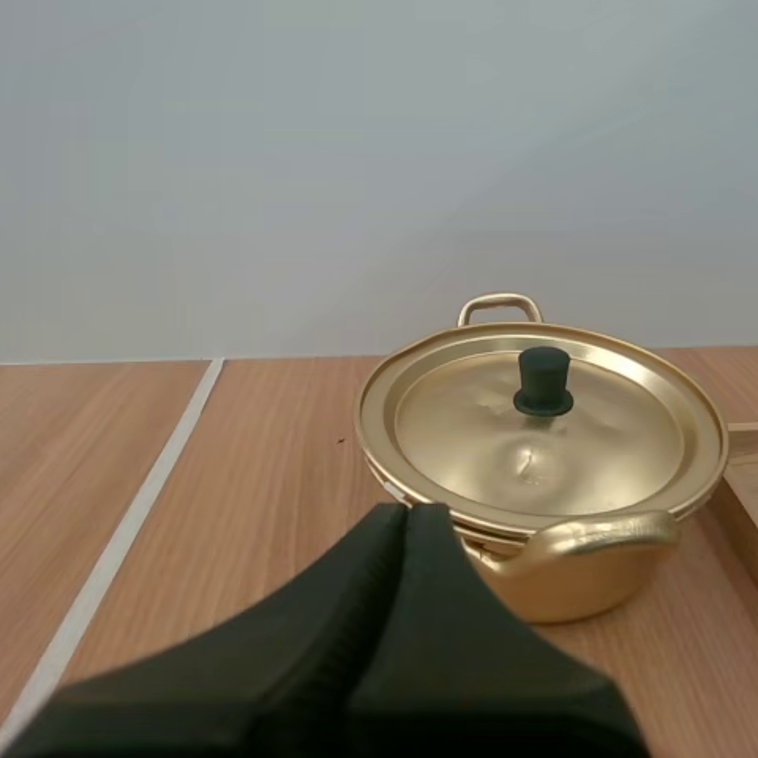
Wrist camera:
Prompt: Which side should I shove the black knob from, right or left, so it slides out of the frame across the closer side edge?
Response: Left.

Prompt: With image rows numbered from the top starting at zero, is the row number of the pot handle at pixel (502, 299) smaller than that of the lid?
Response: Yes.

